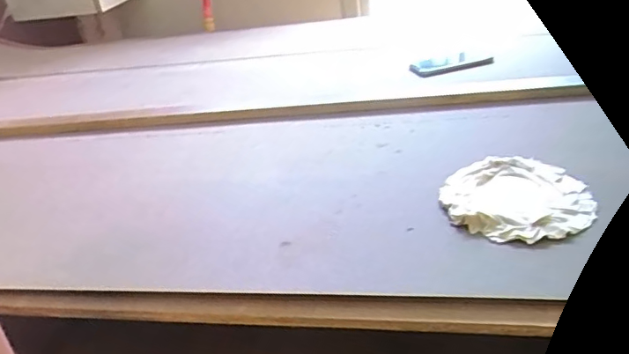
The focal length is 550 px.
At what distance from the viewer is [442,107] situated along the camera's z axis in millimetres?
980

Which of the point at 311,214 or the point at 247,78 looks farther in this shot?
the point at 247,78

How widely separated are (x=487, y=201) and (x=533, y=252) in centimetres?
9.3

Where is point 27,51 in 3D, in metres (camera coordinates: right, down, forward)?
(-0.937, -0.410, 1.802)

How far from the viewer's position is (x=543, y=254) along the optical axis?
60.9 cm

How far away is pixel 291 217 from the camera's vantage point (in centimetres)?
74.2

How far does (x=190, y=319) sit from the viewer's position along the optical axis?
2.027ft

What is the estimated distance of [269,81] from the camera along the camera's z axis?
4.715ft

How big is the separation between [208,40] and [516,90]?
97.1 cm

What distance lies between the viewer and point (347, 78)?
53.06 inches

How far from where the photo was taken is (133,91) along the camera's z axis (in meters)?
1.616

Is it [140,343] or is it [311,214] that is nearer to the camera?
[311,214]

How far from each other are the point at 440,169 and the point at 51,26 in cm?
226.2

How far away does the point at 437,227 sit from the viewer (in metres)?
0.680

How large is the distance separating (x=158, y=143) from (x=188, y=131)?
0.203 feet

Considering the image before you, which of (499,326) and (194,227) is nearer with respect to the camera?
(499,326)

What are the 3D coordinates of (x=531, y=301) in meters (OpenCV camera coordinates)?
(0.213, 0.123, 0.542)

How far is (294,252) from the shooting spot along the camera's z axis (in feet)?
2.203

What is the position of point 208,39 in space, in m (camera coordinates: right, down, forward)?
(-0.315, -0.409, 1.636)

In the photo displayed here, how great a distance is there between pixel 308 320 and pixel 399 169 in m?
0.315

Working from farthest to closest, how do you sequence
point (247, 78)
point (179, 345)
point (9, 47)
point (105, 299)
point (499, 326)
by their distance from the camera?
point (9, 47) > point (247, 78) > point (179, 345) > point (105, 299) > point (499, 326)

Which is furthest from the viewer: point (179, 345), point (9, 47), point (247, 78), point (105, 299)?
point (9, 47)

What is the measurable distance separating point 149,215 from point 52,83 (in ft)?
3.657
